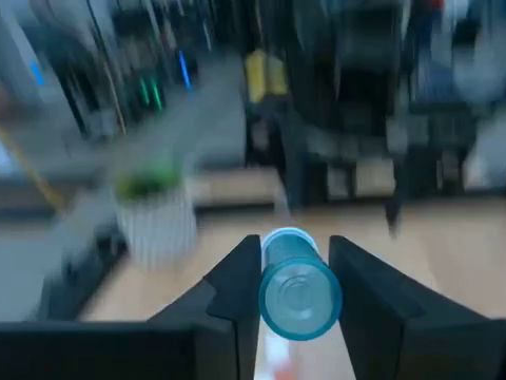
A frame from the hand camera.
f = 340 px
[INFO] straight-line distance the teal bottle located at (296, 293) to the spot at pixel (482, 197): 65 centimeters
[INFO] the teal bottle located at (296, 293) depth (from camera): 8 centimeters
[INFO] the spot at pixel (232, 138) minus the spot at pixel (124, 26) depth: -119 centimeters
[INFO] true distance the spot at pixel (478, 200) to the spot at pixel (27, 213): 322 centimeters
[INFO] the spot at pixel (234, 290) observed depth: 7 centimeters
